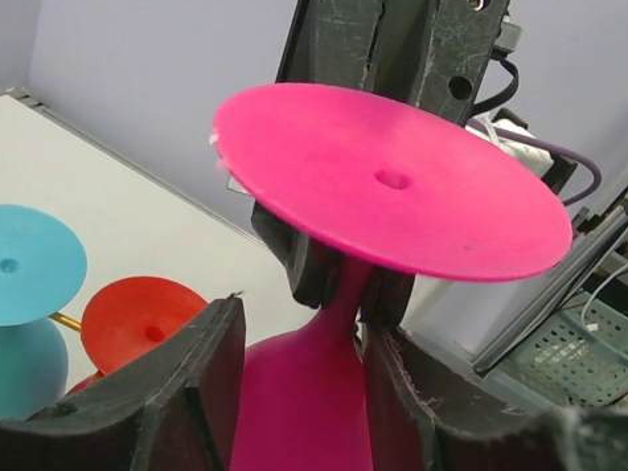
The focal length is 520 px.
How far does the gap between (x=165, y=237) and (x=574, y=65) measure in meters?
0.690

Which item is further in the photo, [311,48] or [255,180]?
[311,48]

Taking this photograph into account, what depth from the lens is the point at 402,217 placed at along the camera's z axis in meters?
0.086

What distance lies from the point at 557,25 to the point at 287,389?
31.80 inches

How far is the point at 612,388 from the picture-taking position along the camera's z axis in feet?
3.398

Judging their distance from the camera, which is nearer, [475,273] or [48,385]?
[475,273]

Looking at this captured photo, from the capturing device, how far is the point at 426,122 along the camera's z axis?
0.129m

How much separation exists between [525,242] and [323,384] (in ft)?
0.216

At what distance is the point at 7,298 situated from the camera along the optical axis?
255mm

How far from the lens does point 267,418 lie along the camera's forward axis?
5.18 inches

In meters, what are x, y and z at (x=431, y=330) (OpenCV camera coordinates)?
(0.231, 0.186, 1.006)

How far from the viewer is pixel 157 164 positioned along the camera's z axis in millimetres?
1011

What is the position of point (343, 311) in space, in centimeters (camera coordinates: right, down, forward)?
(0.7, 1.8, 12.3)

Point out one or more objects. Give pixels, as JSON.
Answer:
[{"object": "wine glass", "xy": [388, 180]}]

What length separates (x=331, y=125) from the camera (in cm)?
11.1

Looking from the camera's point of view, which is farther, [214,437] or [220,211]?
[220,211]

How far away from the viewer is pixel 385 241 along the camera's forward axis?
3.07 inches

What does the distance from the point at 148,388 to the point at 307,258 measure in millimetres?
44
